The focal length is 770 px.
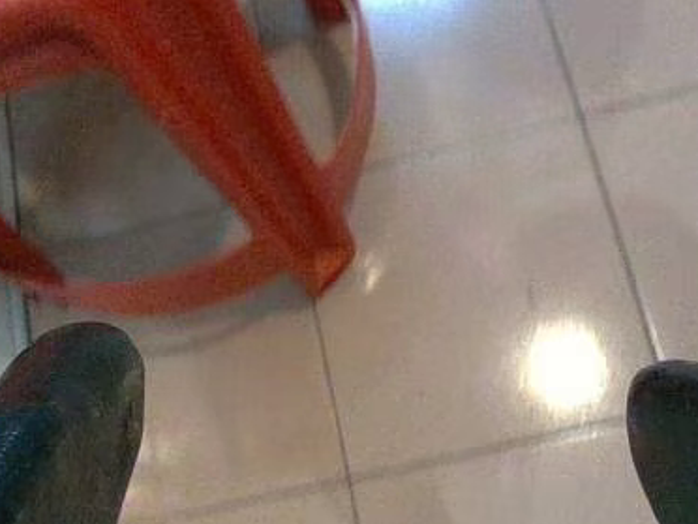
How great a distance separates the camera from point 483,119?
2.496ft

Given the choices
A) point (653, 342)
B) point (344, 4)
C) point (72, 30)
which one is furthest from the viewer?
point (344, 4)

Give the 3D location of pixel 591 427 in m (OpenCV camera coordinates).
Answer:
(0.212, 0.144, 0.661)

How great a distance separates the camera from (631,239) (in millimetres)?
706

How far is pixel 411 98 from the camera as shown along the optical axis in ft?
2.55

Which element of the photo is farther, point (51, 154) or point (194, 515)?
point (51, 154)

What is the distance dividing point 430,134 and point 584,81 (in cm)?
15.7

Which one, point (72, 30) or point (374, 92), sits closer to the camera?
point (72, 30)

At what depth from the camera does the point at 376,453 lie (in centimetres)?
67.8

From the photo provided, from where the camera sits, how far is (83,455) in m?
0.08

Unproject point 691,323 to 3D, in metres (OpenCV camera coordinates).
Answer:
(0.302, 0.055, 0.675)

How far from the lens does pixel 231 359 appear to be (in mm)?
725

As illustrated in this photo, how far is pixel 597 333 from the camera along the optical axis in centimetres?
68.4

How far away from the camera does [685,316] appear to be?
26.68 inches

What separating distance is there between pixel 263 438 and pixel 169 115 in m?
0.37

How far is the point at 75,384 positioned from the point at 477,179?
26.97 inches

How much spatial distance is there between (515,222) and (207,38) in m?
0.40

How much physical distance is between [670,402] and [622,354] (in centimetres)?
62.1

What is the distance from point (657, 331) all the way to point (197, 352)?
0.42m

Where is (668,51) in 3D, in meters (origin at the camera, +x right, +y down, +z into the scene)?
(0.309, -0.201, 0.759)

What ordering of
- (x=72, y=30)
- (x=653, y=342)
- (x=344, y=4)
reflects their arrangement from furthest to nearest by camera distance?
(x=344, y=4) → (x=653, y=342) → (x=72, y=30)

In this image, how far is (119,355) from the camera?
0.09m
